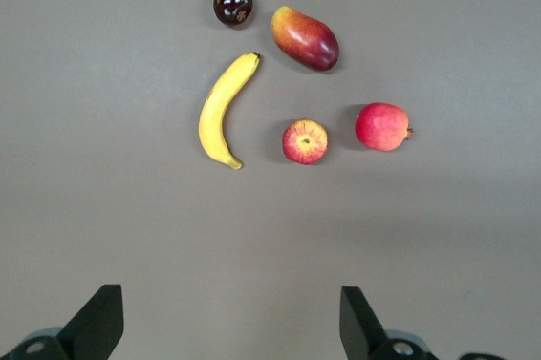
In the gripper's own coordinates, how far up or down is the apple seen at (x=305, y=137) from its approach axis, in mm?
up by 70

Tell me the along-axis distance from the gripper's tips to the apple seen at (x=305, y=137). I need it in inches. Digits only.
16.0

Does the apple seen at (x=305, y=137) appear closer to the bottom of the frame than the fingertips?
no

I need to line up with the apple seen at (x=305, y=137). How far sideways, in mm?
right by 87

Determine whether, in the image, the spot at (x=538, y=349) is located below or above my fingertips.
below

